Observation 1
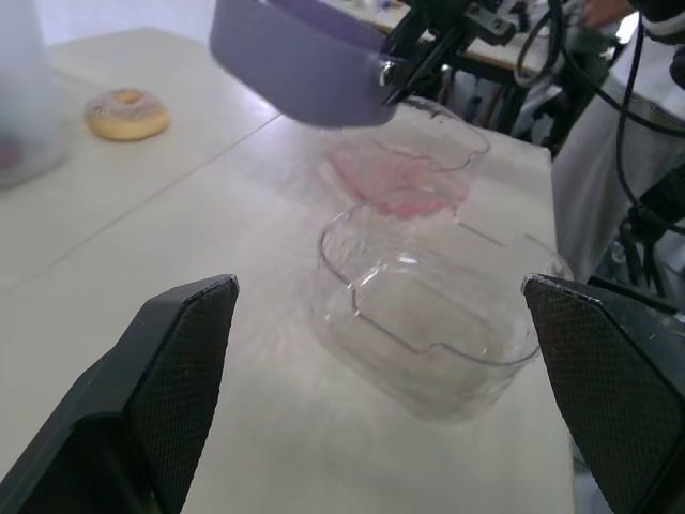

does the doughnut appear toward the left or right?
Left.
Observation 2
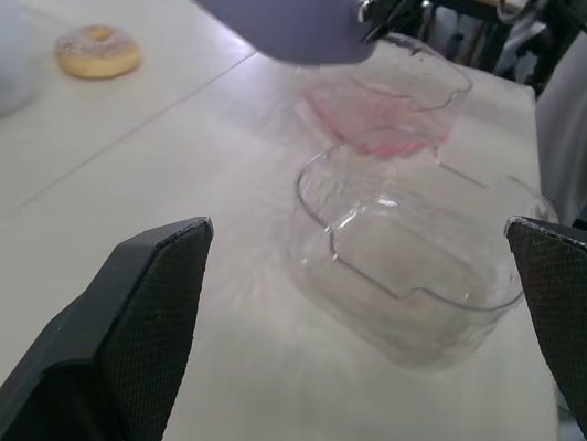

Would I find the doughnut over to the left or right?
Left.
